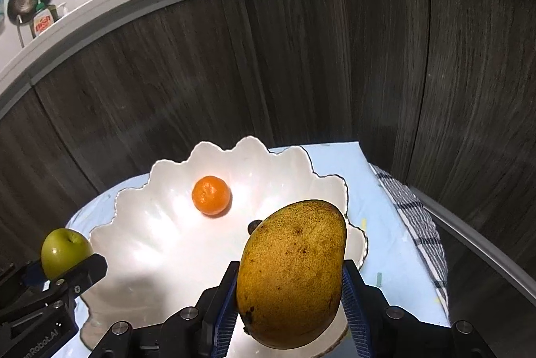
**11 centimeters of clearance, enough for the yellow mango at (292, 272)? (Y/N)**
Y

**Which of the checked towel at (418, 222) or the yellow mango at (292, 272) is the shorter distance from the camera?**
The yellow mango is in front.

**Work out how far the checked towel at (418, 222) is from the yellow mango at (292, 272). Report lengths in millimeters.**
It's about 209 millimeters.

